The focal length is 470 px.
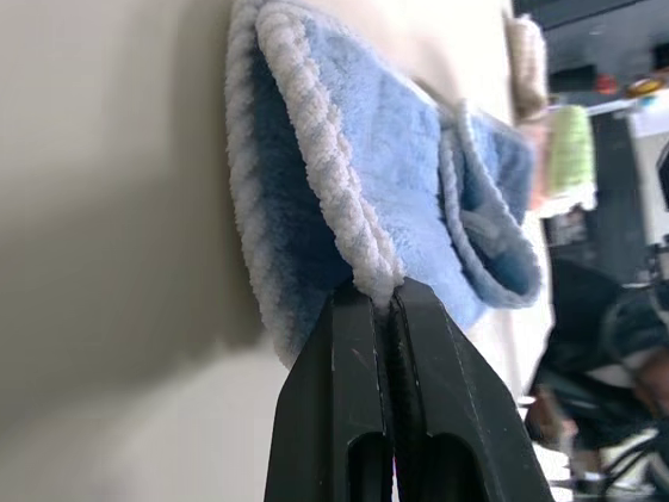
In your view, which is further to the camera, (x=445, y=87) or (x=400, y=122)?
(x=445, y=87)

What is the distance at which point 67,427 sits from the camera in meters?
0.071

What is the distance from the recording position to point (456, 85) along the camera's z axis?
31.8 cm

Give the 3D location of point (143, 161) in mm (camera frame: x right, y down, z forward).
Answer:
(-34, -16, 84)

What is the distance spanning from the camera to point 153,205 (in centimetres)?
8.4

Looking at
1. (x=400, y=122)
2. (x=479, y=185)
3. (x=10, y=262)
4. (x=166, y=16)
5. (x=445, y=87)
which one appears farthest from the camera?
(x=445, y=87)

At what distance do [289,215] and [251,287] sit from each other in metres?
0.017

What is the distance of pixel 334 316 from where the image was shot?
74mm

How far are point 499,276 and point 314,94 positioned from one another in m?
0.155

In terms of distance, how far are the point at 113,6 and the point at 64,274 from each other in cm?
4.8

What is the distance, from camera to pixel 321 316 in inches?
2.97

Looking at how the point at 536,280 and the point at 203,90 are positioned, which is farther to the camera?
the point at 536,280

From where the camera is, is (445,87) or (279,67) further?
(445,87)

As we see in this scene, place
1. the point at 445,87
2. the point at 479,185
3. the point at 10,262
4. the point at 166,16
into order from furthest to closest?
the point at 445,87 > the point at 479,185 > the point at 166,16 > the point at 10,262

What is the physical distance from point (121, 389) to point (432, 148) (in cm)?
16.2

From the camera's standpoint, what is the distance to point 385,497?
6.1cm

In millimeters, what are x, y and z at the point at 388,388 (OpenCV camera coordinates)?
(8, 20, 68)

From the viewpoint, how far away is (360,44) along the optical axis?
141 millimetres

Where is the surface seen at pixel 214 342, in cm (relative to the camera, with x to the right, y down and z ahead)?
(-2.3, 1.8, 9.2)

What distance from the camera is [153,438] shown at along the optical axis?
8.2cm

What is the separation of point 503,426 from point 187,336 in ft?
0.186

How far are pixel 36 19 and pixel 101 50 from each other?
0.42 inches

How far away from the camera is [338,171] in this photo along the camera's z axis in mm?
87
